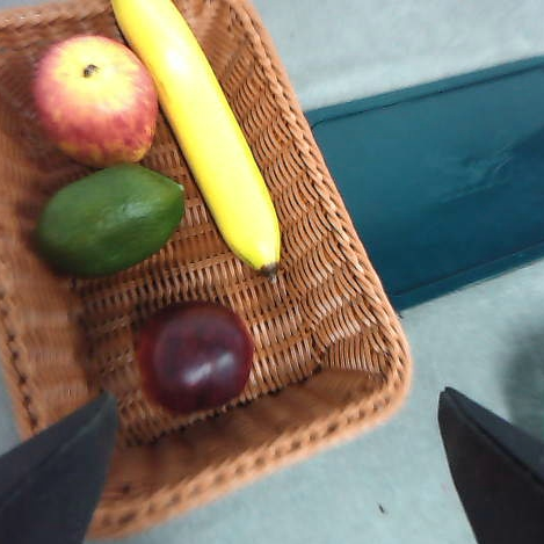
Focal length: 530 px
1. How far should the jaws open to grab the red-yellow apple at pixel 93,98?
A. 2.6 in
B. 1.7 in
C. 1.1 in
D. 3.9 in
A. 2.6 in
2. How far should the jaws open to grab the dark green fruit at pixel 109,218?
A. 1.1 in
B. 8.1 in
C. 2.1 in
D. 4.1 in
C. 2.1 in
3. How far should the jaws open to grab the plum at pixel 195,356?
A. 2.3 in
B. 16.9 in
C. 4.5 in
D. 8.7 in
A. 2.3 in
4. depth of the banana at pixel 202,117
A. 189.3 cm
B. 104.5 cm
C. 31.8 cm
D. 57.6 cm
C. 31.8 cm
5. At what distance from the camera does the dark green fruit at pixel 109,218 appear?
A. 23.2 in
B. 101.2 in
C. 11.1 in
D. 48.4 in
C. 11.1 in
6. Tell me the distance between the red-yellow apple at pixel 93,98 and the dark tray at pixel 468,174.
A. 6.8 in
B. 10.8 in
B. 10.8 in
